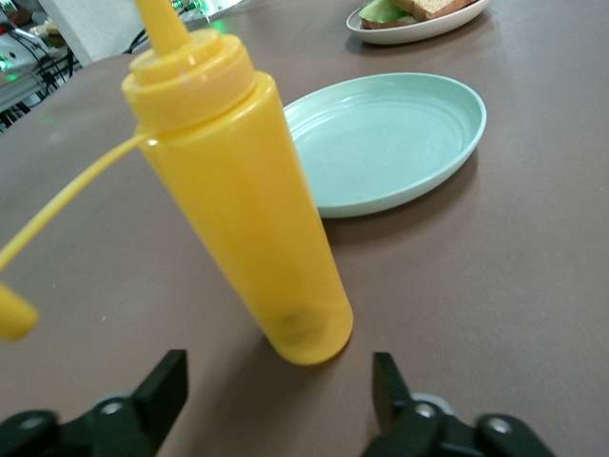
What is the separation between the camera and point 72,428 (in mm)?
106

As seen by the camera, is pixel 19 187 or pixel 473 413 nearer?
pixel 473 413

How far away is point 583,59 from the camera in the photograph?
1.086ft

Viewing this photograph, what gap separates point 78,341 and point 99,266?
76 mm

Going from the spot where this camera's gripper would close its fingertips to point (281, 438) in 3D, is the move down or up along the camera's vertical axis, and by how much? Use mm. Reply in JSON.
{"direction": "down", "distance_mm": 36}

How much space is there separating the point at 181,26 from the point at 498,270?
187 millimetres

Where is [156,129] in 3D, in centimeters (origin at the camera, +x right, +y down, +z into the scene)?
(-4.1, -2.8, 10.1)

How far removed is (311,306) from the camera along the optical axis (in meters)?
0.161

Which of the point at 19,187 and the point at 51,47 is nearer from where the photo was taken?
the point at 19,187

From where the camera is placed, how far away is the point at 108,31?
111.5 centimetres

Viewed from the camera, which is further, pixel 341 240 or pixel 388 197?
pixel 341 240

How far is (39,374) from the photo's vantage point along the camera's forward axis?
0.236 m

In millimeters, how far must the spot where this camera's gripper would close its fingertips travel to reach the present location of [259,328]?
55

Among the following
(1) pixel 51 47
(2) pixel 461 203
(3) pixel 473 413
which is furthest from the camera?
(1) pixel 51 47

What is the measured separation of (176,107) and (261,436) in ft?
0.488

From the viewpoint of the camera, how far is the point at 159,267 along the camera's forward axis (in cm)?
28.3

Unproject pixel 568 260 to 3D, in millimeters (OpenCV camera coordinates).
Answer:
(138, 16, 192)

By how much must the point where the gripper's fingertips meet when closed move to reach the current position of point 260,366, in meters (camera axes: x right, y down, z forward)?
(-0.014, 0.013, 0.034)

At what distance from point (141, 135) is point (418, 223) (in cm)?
18.2

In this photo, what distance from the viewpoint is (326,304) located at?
166 mm

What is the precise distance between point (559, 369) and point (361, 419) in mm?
88

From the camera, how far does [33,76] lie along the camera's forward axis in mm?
1367

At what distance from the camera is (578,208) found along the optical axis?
0.215 metres

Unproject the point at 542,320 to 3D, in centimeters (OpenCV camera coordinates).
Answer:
(11.2, 4.3, 17.3)

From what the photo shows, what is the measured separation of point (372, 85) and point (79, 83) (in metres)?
0.806

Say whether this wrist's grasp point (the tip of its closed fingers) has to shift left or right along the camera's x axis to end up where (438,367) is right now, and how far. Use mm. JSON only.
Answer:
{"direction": "right", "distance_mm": 72}

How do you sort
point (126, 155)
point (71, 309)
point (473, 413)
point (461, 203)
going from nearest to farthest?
point (473, 413)
point (461, 203)
point (71, 309)
point (126, 155)
